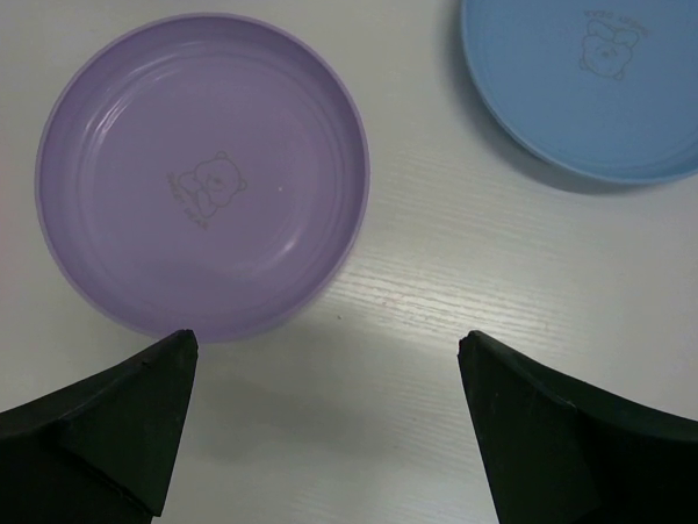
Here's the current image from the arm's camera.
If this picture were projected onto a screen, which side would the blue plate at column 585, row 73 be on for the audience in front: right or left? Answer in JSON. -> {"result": "right"}
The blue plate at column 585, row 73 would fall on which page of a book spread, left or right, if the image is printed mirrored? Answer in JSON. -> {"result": "left"}
